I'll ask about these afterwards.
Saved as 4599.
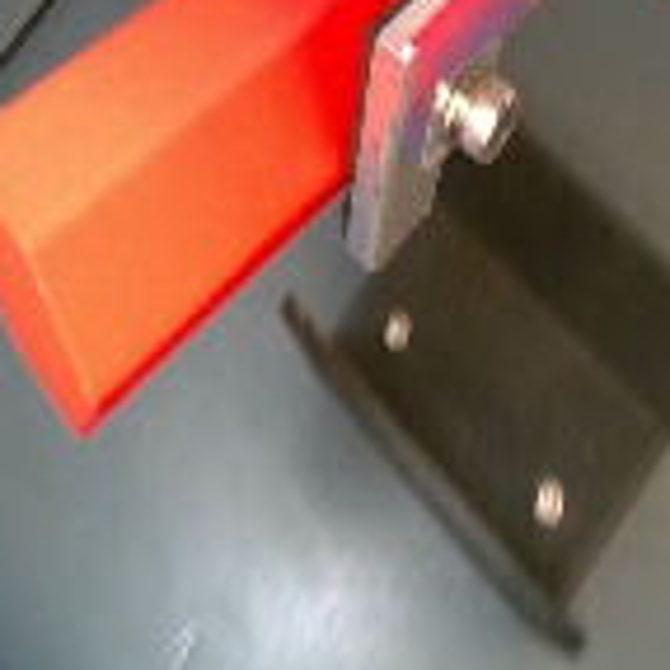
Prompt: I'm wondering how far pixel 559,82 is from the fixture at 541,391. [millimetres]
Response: 106

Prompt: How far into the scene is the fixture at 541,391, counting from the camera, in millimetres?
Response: 302

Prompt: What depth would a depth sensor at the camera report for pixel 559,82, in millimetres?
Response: 331

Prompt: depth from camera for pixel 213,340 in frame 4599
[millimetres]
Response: 329

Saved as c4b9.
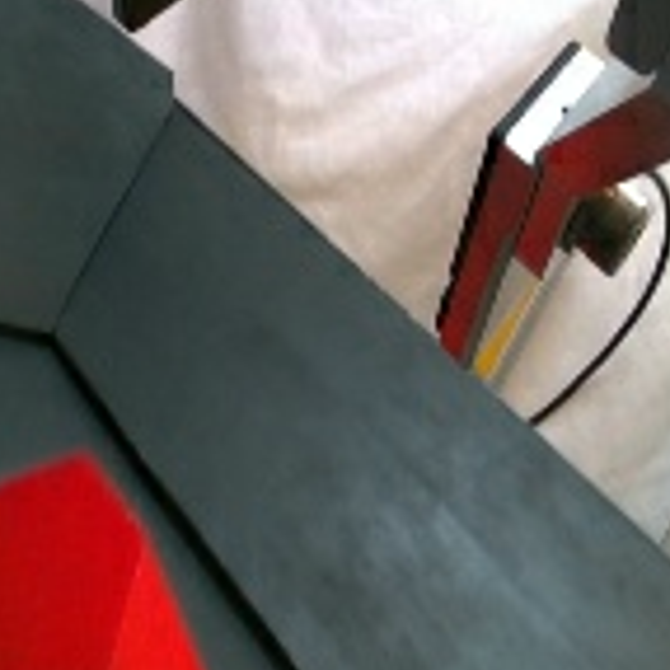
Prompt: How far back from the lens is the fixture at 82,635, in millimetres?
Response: 130

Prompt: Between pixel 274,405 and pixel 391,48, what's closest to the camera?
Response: pixel 274,405

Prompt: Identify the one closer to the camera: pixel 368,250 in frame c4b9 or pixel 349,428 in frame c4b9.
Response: pixel 349,428 in frame c4b9

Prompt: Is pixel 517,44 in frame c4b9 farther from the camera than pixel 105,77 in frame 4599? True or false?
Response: true

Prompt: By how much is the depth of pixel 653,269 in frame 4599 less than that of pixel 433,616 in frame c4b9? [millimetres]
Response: 142

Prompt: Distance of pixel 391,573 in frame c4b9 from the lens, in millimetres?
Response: 429

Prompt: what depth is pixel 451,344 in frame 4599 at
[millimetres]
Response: 309

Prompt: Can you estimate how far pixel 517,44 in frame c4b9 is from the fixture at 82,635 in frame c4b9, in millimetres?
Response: 561

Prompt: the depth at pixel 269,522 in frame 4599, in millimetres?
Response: 313

